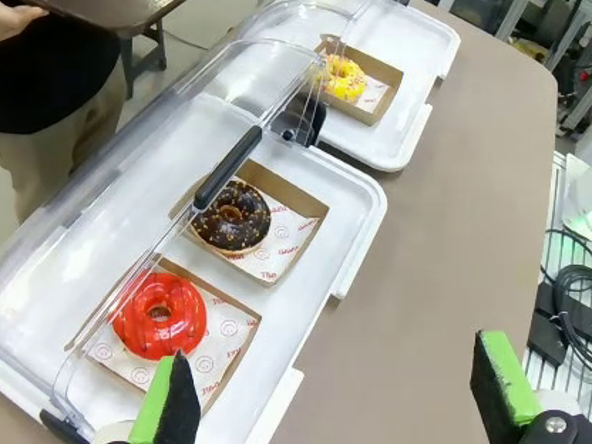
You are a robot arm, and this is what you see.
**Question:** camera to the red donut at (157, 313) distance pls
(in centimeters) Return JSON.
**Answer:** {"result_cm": 48.6}

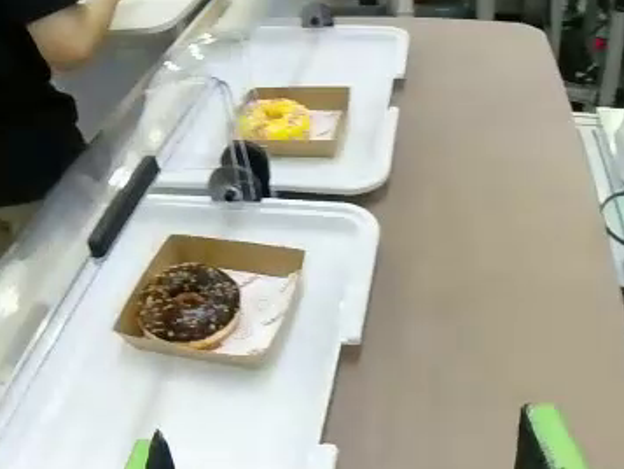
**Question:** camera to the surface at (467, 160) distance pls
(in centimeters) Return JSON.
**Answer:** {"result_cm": 74.5}

